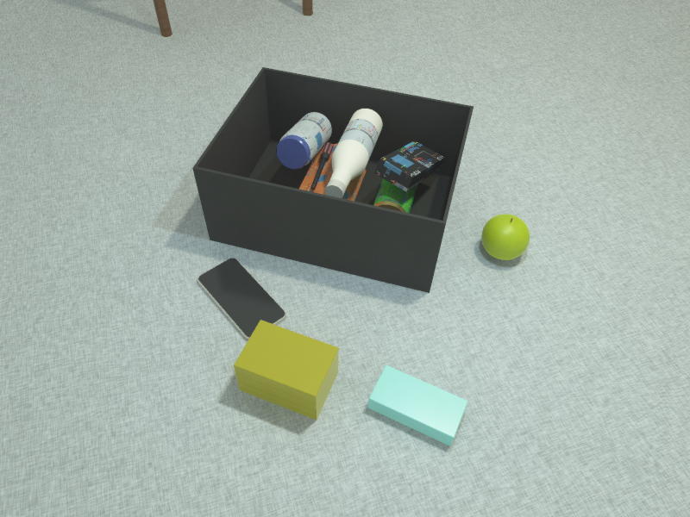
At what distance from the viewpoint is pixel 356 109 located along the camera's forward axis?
1.073 metres

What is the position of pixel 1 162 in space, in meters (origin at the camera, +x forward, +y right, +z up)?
(1.131, -0.688, 0.193)

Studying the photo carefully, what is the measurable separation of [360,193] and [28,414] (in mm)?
662

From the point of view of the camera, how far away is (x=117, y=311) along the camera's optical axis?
2.990 ft

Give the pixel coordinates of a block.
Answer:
(417,404)

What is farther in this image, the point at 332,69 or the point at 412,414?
the point at 332,69

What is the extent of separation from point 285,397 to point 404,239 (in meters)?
0.295

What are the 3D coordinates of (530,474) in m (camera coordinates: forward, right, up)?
(0.761, 0.249, -0.291)

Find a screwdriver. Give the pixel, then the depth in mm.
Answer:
(323, 159), 1013 mm

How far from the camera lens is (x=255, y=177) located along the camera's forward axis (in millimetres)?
1118

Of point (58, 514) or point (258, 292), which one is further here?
point (258, 292)

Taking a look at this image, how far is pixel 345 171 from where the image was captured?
2.982ft

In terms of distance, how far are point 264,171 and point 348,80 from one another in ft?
1.221

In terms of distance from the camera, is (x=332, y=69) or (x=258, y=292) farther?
(x=332, y=69)

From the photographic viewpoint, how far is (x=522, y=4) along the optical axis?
1.610 m

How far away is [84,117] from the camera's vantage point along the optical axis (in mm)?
1230

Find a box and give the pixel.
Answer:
(409, 165)

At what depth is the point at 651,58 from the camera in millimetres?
1444

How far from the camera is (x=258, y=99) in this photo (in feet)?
3.509

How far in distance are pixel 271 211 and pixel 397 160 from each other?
0.237 metres
